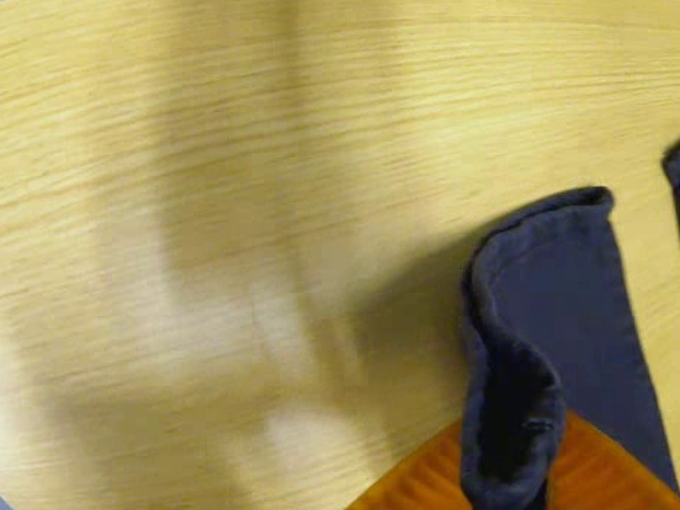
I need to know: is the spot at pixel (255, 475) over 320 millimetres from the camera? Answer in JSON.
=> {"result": false}
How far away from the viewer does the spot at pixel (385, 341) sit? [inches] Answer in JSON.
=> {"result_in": 6.6}
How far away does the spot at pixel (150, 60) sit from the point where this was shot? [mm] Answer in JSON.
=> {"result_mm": 142}
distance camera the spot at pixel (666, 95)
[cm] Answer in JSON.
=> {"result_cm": 20.3}
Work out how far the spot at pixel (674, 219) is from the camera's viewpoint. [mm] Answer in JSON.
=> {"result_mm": 205}
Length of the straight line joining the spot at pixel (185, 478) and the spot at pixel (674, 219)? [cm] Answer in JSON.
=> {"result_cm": 27.5}
